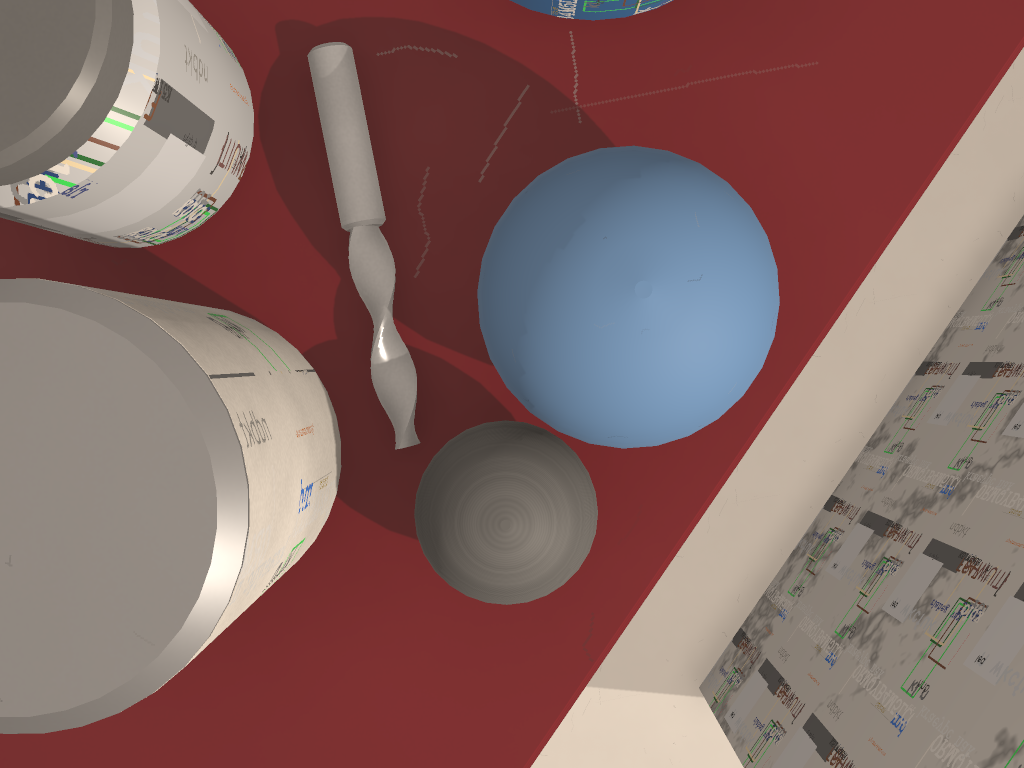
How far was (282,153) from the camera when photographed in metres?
0.292

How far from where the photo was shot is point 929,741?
2.433ft

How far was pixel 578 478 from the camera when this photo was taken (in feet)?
0.860

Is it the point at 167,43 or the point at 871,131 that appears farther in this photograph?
the point at 871,131

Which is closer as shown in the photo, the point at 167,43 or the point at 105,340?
the point at 105,340

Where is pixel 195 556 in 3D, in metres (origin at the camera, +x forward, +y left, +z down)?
(0.184, 0.050, 0.027)

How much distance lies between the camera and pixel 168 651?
18.5cm

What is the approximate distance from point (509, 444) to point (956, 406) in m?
0.891

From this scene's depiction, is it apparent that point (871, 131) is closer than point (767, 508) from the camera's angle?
Yes

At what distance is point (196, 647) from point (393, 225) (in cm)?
13.5

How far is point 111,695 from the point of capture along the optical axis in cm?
18.5

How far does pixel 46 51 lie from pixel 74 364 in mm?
52

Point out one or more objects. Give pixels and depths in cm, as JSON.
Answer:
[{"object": "can", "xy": [142, 490], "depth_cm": 18.4}]

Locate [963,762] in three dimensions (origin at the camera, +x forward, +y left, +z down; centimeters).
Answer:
(69.2, -26.9, 22.5)

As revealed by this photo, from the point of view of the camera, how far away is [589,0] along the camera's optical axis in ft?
0.885

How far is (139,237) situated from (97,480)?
0.336 ft

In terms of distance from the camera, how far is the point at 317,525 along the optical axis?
10.74 inches

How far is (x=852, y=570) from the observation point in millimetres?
1038
